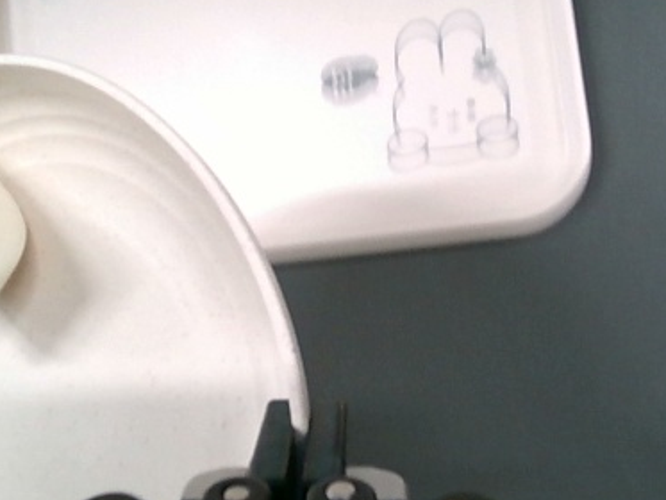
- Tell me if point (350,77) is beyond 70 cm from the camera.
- No
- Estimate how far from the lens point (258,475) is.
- Looks like 13.1 cm.
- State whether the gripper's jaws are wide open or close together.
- Close together
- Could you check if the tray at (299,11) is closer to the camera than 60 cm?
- Yes
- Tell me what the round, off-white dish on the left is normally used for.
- It is normally used for holding or serving food.
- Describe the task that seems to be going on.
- The gripper seems to be grasping or moving the off-white dish by its rim.
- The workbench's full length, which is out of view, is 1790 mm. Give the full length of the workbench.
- The workbench is 1790 mm long.
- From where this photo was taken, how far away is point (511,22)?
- Its depth is about 30.0 cm.
